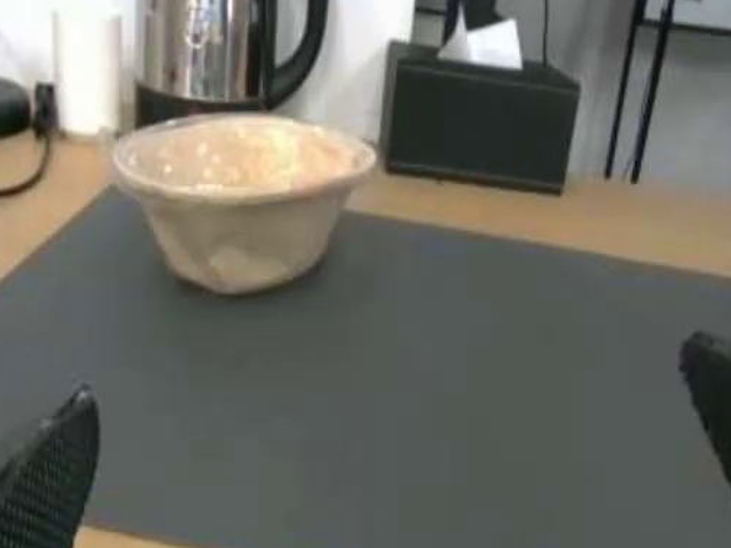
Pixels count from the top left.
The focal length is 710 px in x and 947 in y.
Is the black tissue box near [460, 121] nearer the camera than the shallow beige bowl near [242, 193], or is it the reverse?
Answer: The shallow beige bowl.
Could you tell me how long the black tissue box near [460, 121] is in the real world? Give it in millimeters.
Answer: 205 millimeters.
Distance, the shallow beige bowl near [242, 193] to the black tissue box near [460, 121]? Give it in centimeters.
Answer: 40.0 centimeters.
